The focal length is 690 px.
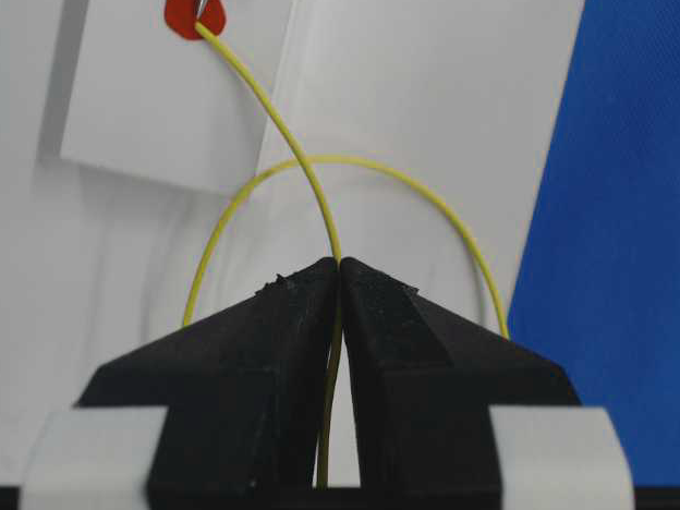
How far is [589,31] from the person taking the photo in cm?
22.7

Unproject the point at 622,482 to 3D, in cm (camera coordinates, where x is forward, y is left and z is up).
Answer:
(6.3, -2.6, -2.1)

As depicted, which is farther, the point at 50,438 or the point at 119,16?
the point at 119,16

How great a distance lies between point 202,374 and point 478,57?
17.5 cm

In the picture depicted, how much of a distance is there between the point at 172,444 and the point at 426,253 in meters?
0.167

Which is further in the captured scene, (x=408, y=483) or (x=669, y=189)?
(x=669, y=189)

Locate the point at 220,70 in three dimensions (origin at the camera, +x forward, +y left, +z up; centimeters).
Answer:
(19.6, 3.4, 5.3)

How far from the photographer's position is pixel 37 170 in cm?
21.2

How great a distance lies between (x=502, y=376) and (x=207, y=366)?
33 mm

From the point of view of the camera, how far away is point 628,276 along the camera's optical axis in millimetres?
239

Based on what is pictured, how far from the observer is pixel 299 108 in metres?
0.218

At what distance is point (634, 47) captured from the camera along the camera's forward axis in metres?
0.229

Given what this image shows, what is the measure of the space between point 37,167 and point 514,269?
0.511 ft

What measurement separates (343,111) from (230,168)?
0.141 feet

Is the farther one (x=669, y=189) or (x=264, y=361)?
(x=669, y=189)

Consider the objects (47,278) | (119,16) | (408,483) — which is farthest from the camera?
(47,278)

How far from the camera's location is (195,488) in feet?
0.200

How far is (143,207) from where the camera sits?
216 mm

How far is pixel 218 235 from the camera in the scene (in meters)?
0.206

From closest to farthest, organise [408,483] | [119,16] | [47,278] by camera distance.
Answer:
[408,483]
[119,16]
[47,278]

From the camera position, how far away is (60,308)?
217 mm

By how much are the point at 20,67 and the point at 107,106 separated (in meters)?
0.037

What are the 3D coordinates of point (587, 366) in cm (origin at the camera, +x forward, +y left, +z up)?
(24.3, -8.6, -3.9)
